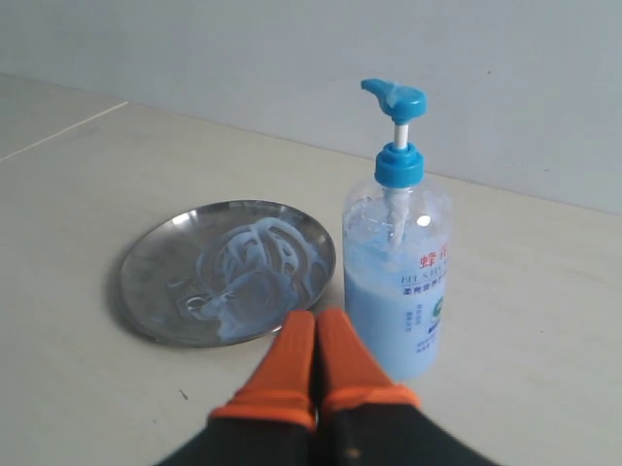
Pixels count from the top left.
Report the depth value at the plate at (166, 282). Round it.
Around 58 centimetres

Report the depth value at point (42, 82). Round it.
Around 124 centimetres

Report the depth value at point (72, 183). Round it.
Around 80 centimetres

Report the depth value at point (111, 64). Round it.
Around 106 centimetres

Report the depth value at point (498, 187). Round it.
Around 71 centimetres

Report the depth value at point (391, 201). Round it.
Around 36 centimetres

